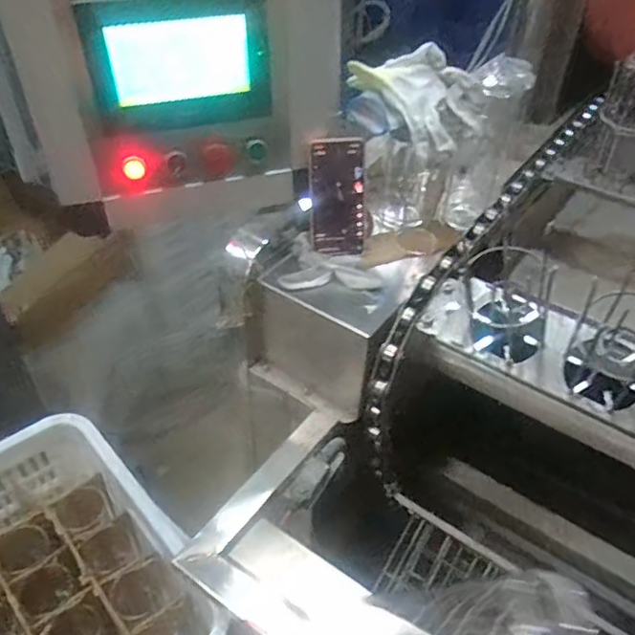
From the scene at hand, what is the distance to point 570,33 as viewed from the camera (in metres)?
1.104

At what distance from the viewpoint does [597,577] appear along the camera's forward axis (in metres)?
1.075

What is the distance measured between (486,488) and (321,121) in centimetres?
75.8

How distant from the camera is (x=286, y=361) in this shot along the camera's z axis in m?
0.886

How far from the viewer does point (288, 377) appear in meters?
0.897

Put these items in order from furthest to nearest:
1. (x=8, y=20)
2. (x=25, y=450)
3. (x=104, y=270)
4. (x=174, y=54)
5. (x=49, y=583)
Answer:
(x=104, y=270) > (x=25, y=450) > (x=49, y=583) > (x=174, y=54) > (x=8, y=20)

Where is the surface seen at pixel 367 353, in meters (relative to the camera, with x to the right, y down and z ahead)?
(0.065, 0.046, 0.770)

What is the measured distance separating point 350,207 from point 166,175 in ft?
0.819

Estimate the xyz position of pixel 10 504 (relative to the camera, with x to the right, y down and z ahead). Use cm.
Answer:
(-45.5, 27.7, 88.6)

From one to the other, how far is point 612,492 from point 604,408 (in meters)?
0.658

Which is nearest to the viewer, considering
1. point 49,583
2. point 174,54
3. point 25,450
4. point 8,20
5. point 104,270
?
point 8,20

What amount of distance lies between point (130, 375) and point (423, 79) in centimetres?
130.8

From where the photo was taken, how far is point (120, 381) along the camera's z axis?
1.747m

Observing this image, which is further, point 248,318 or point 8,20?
point 248,318

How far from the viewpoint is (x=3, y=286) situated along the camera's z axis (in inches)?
73.79

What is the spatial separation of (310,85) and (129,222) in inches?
46.10

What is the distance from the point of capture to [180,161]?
77.5 cm

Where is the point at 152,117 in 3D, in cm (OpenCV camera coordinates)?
(-20.3, -24.6, 73.4)

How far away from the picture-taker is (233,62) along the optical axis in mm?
723

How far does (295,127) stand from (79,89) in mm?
270

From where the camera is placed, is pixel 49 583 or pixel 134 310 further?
pixel 134 310

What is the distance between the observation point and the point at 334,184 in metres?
0.817

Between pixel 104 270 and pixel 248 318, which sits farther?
pixel 104 270
